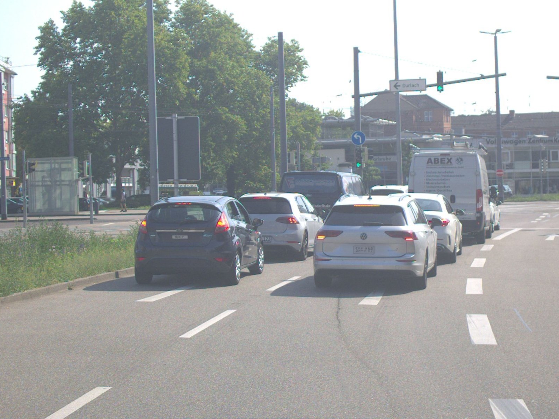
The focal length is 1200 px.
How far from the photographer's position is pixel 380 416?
27.0ft

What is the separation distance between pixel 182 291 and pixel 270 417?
33.5 ft

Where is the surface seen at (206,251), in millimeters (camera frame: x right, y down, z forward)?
(-1140, 655, 18726)

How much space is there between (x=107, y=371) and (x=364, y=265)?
8.06 metres

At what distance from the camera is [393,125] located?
49053mm

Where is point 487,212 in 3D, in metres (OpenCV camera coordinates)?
(5.57, 0.07, 32.01)

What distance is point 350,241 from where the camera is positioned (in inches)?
701

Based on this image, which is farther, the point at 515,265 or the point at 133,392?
the point at 515,265

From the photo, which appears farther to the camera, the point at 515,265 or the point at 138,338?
the point at 515,265

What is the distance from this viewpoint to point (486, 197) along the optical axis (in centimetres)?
3197

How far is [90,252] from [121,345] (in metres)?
10.2

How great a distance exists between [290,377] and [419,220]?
8.61m

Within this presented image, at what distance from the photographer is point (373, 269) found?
17.7 meters

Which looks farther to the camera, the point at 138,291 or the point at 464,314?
the point at 138,291

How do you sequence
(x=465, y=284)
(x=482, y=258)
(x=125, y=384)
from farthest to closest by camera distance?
1. (x=482, y=258)
2. (x=465, y=284)
3. (x=125, y=384)

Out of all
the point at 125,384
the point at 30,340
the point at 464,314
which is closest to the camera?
the point at 125,384

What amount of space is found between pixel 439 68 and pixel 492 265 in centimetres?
2511

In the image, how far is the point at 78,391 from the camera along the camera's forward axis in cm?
921

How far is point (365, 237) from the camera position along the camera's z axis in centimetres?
1771

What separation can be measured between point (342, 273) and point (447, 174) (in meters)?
15.0

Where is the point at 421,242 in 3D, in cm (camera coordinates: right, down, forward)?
(210, 49, 1770)

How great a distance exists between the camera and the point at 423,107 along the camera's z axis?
48.9 metres

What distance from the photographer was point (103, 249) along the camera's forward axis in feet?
74.8
